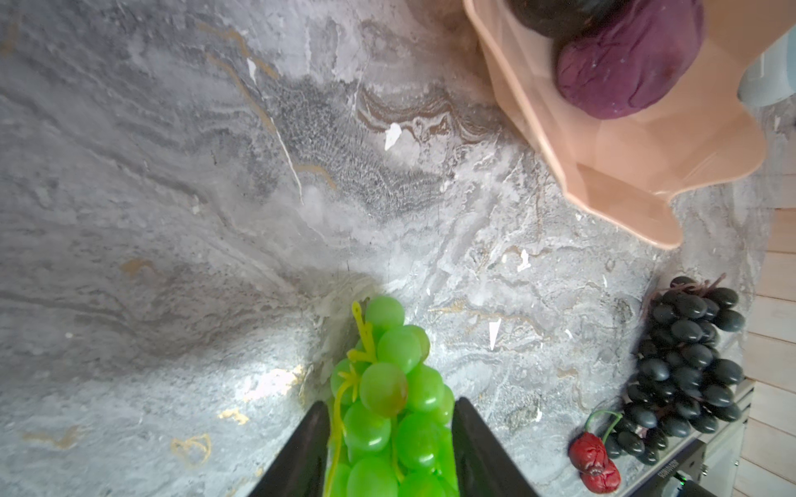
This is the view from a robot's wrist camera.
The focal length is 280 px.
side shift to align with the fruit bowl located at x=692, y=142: right by 17.7cm
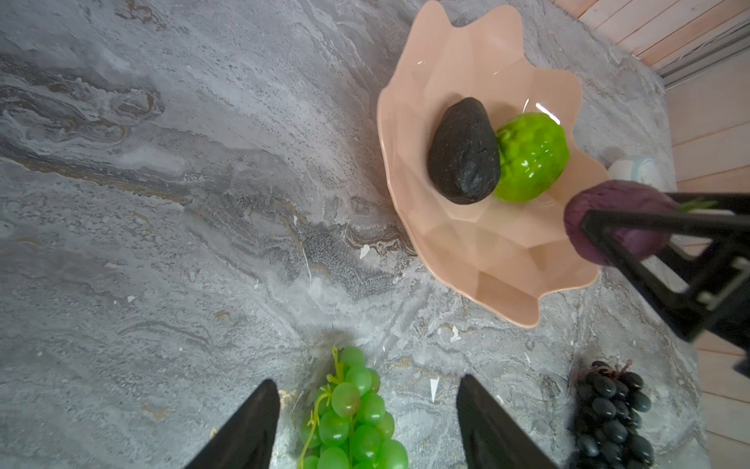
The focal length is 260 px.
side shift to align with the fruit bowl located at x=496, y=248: right by 12.5cm
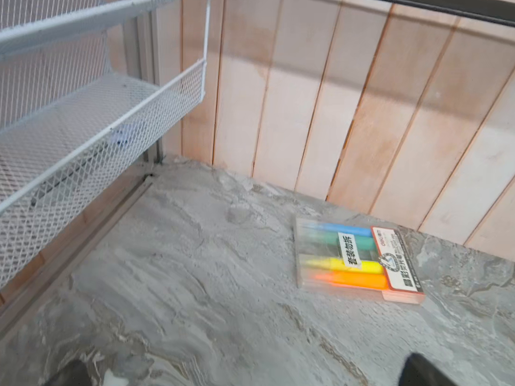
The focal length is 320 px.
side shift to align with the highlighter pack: right by 11.9cm
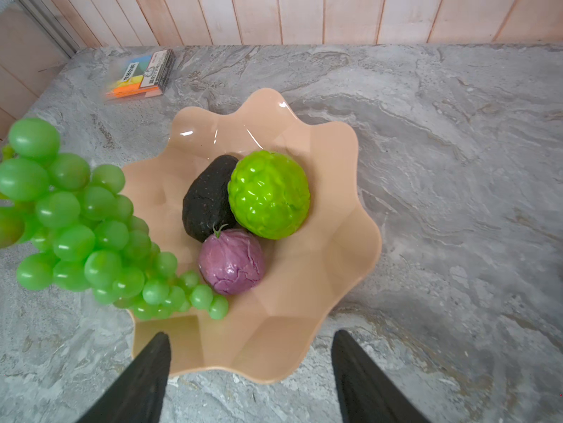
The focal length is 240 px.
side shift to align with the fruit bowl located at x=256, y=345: right by 0.3cm
